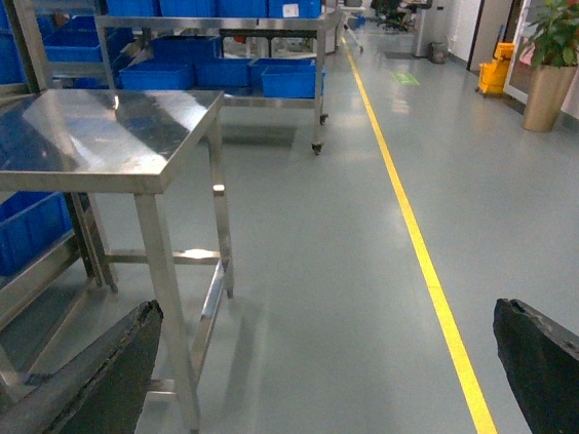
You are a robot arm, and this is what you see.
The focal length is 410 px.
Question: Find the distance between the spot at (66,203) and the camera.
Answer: Roughly 56 inches from the viewpoint.

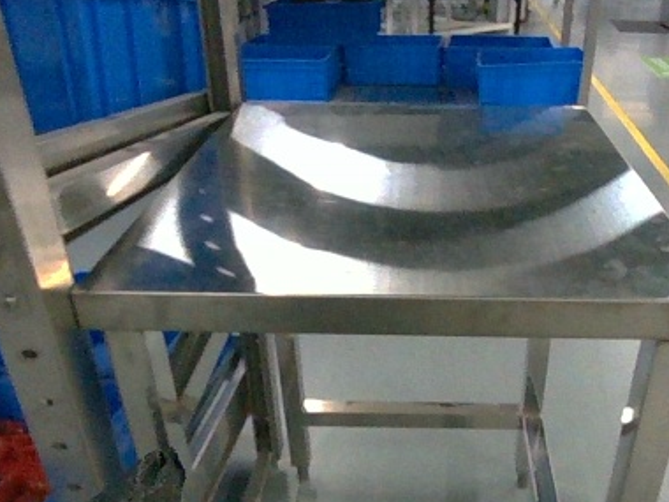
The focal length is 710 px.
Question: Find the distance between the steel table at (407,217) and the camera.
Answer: Roughly 29 inches from the viewpoint.

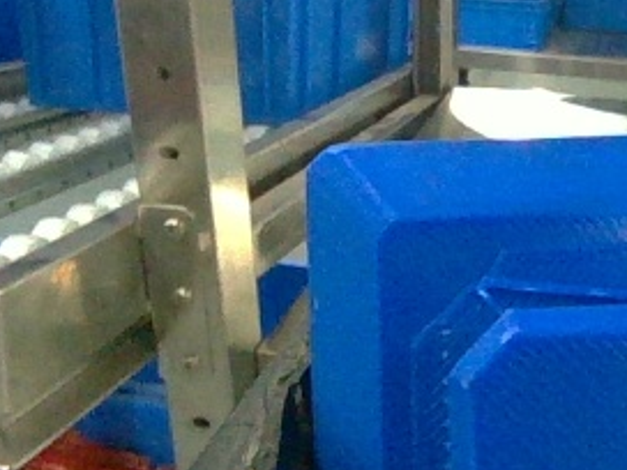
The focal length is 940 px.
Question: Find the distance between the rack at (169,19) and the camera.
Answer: Roughly 22 inches from the viewpoint.

